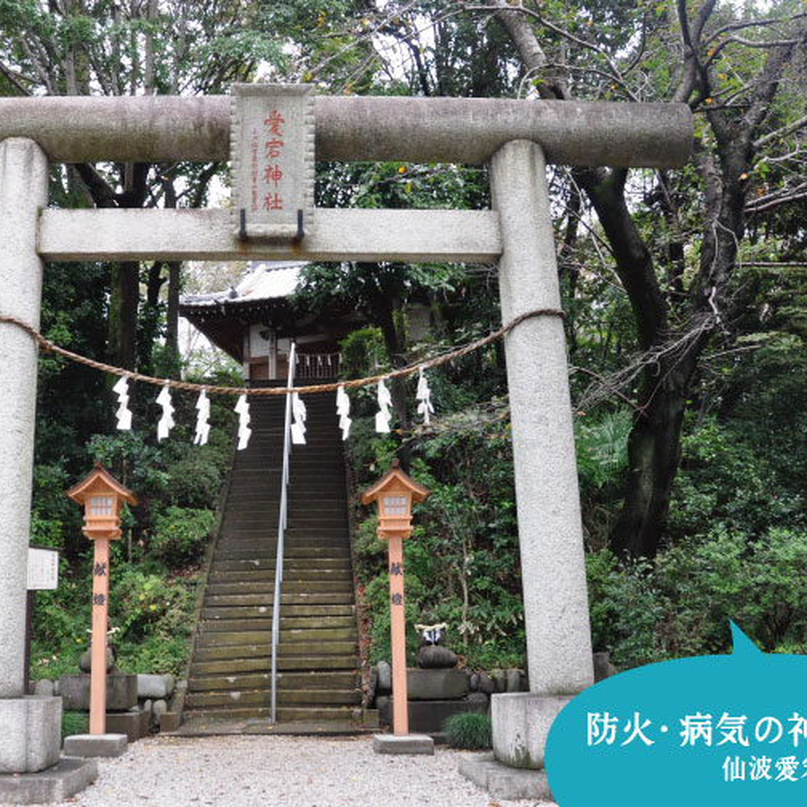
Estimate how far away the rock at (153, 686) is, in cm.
882.8
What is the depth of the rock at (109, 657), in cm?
848.4
